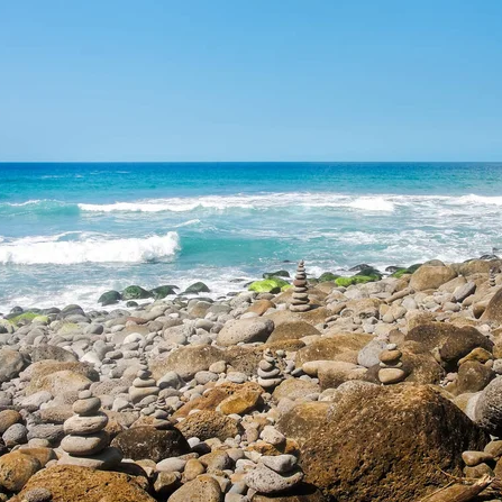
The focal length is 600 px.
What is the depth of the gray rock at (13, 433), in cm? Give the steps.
Endpoints: (2, 440), (27, 430)
True span ≈ 27.9 cm
Span in pixels = √((27 - 2)² + (440 - 430)²) = 27 px
Depth = focal length · true span / span in pixels = 600 · 27.9 / 27 = 620.0 cm
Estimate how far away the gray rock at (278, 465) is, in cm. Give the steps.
Endpoints: (259, 462), (297, 459)
True span ≈ 28.7 cm
Span in pixels = √((297 - 259)² + (462 - 459)²) = 38 px
Depth = focal length · true span / span in pixels = 600 · 28.7 / 38 = 453.2 cm
